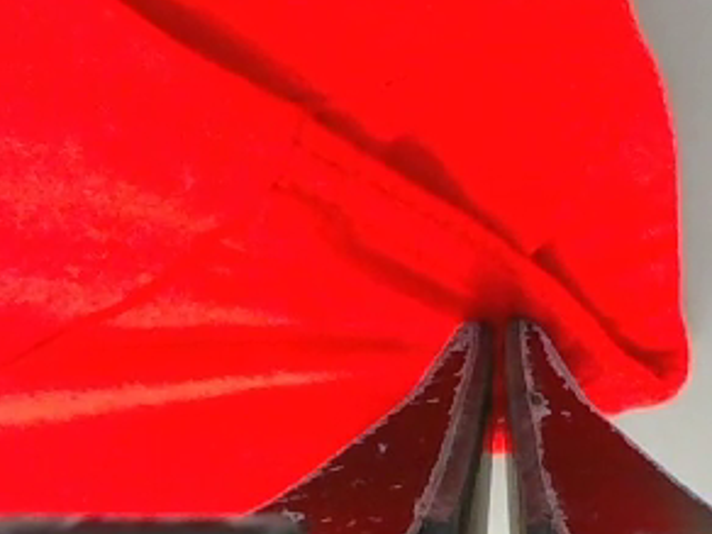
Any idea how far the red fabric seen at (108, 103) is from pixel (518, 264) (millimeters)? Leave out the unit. 59
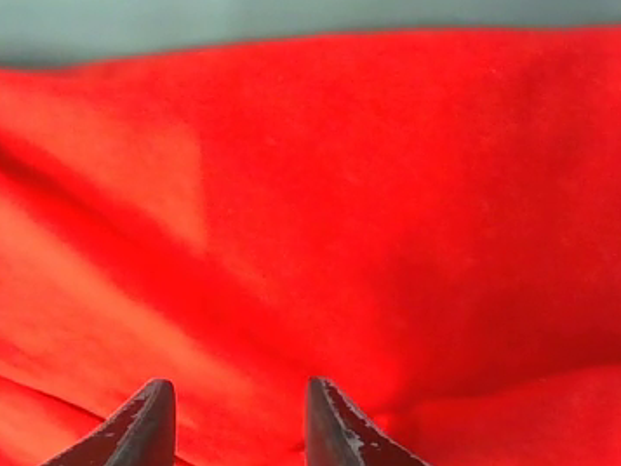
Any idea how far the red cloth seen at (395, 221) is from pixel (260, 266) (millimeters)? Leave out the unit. 39
